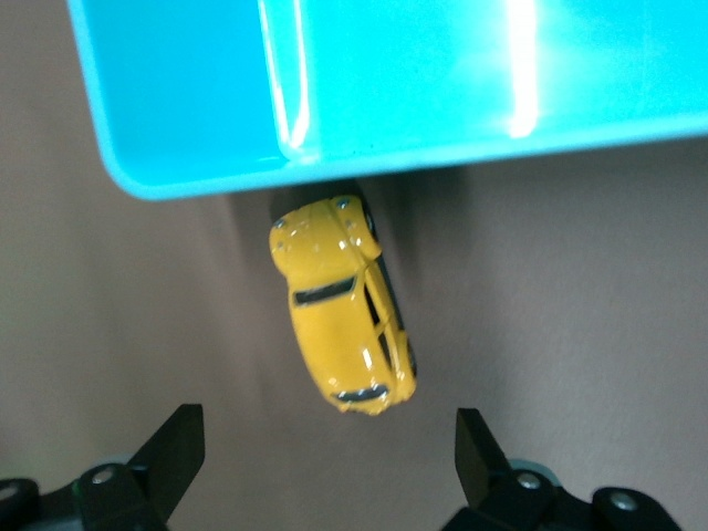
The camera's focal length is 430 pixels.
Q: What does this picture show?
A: A small yellow toy car lies on a plain greyish surface next to a bright blue tray or bin, with two black gripper fingers at the bottom.
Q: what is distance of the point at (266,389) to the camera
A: 24.2 cm
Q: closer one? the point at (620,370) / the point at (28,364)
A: the point at (620,370)
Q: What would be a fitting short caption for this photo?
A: Yellow toy car beside a blue tray
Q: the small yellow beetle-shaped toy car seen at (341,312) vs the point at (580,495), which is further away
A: the point at (580,495)
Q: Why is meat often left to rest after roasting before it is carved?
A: Resting helps the meat keep more of its juices when it is cut.
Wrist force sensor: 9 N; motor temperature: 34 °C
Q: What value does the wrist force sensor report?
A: 9 N
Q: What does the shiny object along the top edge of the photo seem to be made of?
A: It seems to be made of glossy plastic.
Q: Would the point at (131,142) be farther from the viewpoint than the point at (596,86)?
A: nope
